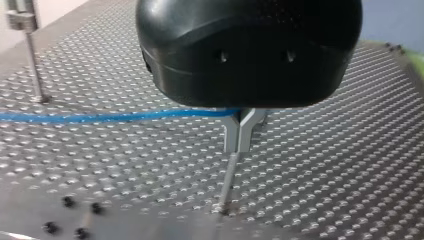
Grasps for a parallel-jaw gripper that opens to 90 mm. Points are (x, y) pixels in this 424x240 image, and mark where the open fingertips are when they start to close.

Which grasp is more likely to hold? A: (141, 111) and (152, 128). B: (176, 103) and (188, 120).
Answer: A

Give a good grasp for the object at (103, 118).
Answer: [[127, 113], [128, 127]]

